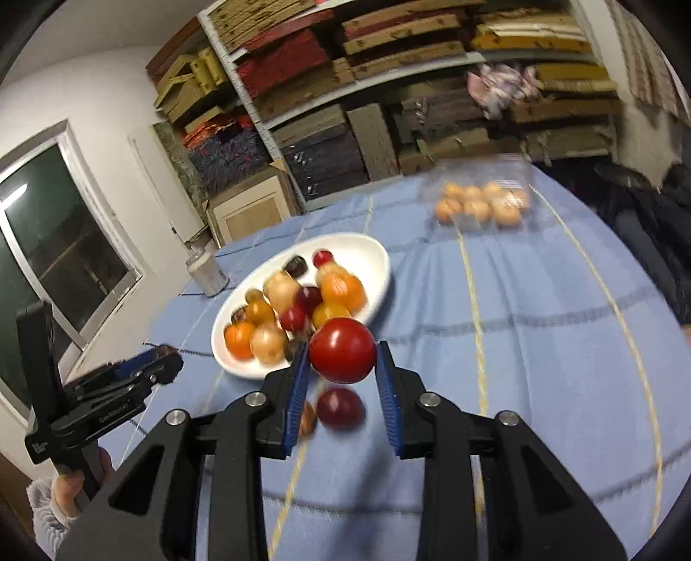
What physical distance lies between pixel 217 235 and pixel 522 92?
6.117 ft

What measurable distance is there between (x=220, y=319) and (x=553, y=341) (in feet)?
1.34

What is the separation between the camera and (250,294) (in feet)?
1.27

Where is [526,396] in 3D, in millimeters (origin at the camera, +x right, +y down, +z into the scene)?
(143, 87, 154)

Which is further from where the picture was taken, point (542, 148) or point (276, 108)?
point (276, 108)

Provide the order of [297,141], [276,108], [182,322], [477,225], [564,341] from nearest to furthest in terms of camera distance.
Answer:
1. [564,341]
2. [477,225]
3. [182,322]
4. [276,108]
5. [297,141]

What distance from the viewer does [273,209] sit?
1.37m

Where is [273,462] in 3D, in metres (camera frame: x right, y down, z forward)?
(-0.062, 0.163, 0.197)

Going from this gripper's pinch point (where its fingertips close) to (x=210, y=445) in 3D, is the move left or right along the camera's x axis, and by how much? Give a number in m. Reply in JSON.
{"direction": "left", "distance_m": 0.038}

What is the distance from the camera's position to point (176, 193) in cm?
136.6

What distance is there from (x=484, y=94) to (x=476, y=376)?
3.978 ft

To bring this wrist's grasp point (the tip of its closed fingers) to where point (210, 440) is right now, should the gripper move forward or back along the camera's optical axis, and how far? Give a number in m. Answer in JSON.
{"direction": "back", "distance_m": 0.071}

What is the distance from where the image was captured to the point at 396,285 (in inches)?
12.52

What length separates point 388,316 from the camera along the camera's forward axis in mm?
284

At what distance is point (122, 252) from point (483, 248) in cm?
164.4

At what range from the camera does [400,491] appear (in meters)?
0.14

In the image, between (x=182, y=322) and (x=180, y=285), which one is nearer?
(x=182, y=322)

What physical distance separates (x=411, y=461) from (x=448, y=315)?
14.7 cm

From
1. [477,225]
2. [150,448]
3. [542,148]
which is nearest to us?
[150,448]

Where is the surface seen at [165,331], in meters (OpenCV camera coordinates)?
(-0.382, 0.103, 0.480)

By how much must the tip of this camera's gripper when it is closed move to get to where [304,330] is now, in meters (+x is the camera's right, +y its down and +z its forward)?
(-0.040, 0.013, 0.148)

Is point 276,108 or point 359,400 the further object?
point 276,108

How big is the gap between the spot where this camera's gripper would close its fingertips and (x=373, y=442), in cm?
10.8

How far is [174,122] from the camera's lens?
1239 millimetres

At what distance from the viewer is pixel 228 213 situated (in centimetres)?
146.4

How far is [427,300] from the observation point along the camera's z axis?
10.98 inches

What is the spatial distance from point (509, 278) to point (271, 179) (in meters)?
1.30
